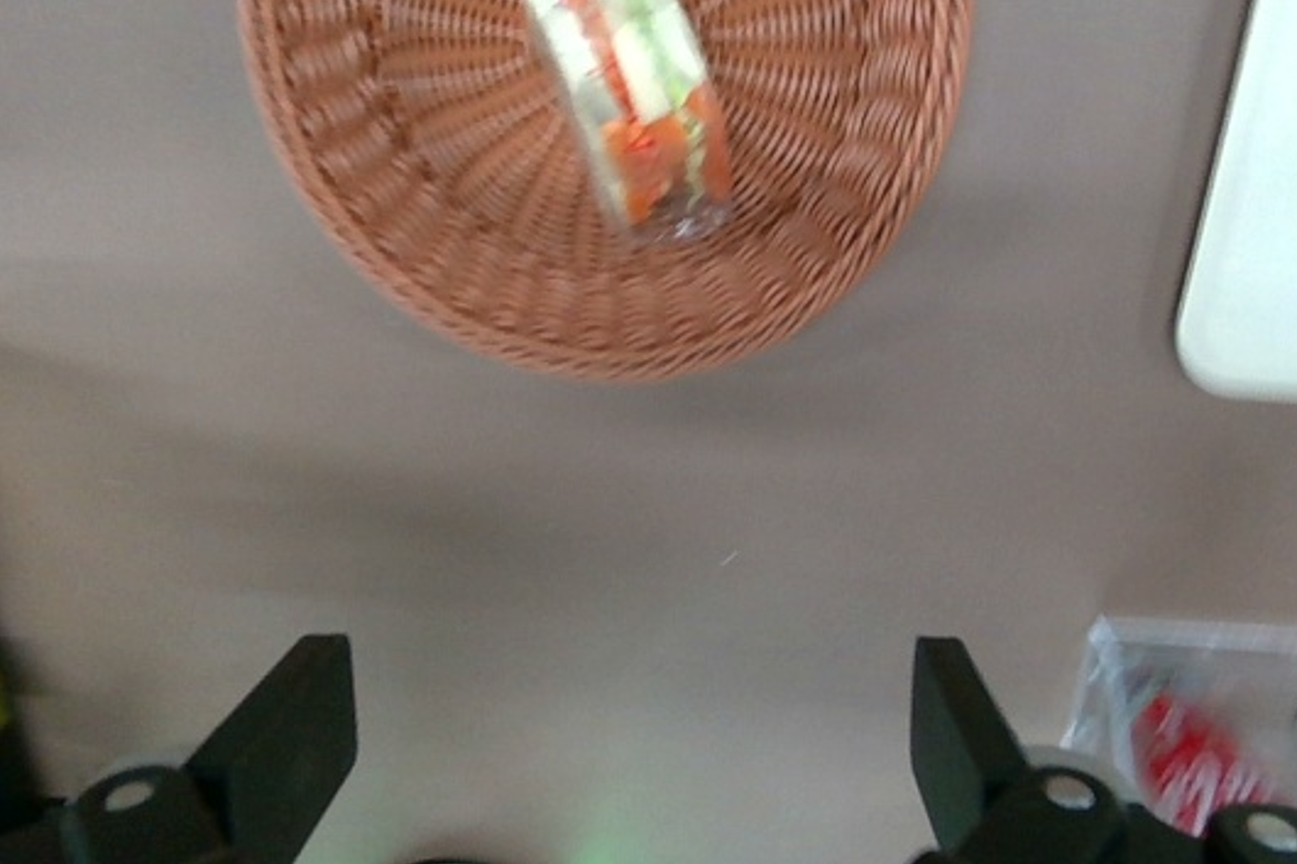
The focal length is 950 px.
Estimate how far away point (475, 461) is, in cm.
51.4
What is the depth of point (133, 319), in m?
0.50
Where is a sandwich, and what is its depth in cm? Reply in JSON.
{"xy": [613, 79], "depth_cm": 32.5}
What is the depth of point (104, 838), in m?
0.10
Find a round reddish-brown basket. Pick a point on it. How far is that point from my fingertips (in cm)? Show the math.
Where the fingertips would meet: at (641, 649), depth ~ 16.3 cm
Round reddish-brown basket: at (385, 187), depth ~ 43.1 cm
Ahead = object depth - fingertip depth = 43.1 - 16.3 = 26.8 cm
Right of the fingertips ~ -13.6 cm
Down from the fingertips ~ -12.4 cm
Straight-line distance = sqrt(ahead**2 + right**2 + down**2) = sqrt(26.8**2 + (-13.6)**2 + (-12.4)**2) = 32.5 cm
